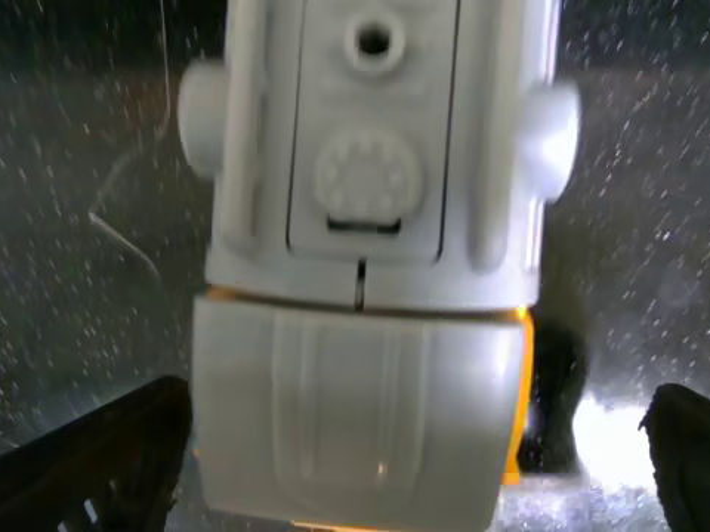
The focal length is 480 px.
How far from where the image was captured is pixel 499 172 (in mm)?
67

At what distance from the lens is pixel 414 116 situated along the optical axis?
69 mm

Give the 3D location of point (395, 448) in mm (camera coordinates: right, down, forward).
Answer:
(6, 28, 72)

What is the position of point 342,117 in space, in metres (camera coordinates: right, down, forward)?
(-0.002, -0.022, 0.071)

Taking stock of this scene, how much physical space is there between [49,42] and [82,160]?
0.033 metres

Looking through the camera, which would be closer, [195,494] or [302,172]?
[302,172]

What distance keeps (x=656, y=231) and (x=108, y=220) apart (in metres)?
0.142

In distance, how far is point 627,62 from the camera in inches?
4.58

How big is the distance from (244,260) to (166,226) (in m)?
0.065

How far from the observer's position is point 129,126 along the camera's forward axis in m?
0.131

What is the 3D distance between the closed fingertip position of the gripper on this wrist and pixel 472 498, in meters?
0.026

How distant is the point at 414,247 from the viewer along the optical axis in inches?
2.76

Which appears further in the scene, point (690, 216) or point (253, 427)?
point (690, 216)

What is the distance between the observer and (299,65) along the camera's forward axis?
71mm

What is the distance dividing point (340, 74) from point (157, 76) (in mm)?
80

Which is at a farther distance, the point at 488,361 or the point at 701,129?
the point at 701,129

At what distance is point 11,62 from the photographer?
0.439 feet

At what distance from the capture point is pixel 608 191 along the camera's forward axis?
0.384ft

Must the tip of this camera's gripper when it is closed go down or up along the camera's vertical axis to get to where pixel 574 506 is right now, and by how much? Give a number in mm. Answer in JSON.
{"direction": "down", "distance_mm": 26}

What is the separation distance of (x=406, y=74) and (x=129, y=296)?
3.85 inches

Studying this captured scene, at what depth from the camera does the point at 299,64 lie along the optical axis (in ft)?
0.234

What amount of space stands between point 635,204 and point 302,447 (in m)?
0.100

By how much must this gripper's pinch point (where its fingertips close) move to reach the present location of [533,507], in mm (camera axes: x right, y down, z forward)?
(38, 26, 23)

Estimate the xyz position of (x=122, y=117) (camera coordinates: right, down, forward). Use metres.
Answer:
(-0.061, -0.039, 0.131)

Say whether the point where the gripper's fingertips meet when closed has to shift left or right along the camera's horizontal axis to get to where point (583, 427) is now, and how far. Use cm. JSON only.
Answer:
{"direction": "right", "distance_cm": 5.1}
